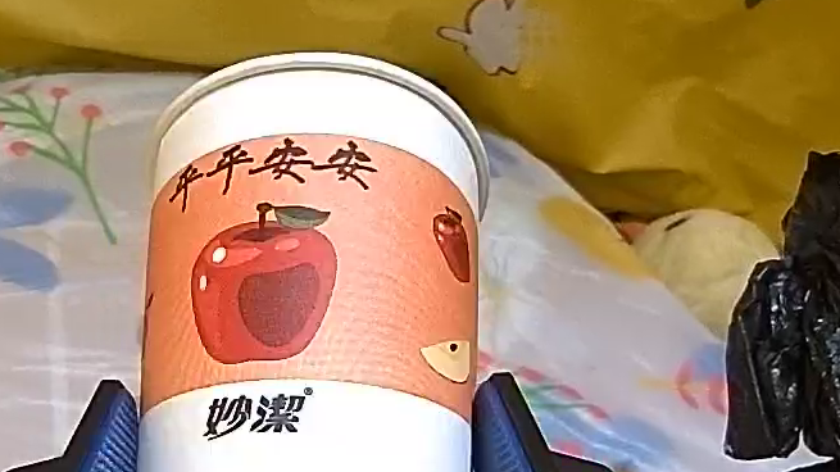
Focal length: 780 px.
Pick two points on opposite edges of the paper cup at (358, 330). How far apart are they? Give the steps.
Actual size ~ 5.2 cm
Opposite edges: (145, 321), (476, 335)
Size in the image = sqrt((476 - 145)**2 + (335 - 321)**2) = 331 px
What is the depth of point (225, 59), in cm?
44.2
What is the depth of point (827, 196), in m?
0.163
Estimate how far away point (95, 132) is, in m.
0.388
